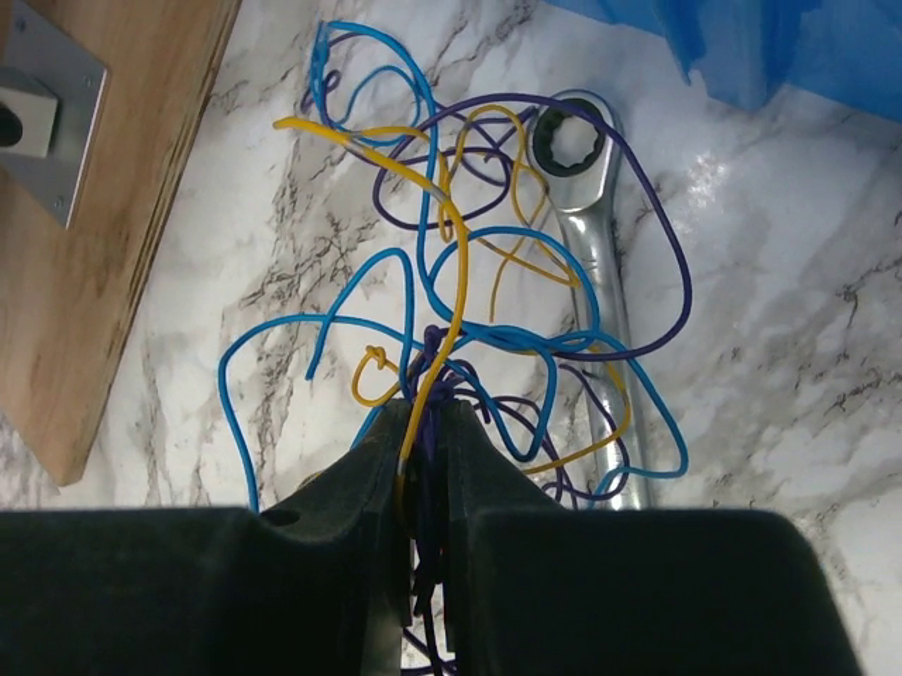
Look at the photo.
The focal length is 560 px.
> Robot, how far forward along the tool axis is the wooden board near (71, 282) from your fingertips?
Close to 0.167 m.
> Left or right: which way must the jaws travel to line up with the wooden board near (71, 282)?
That's left.
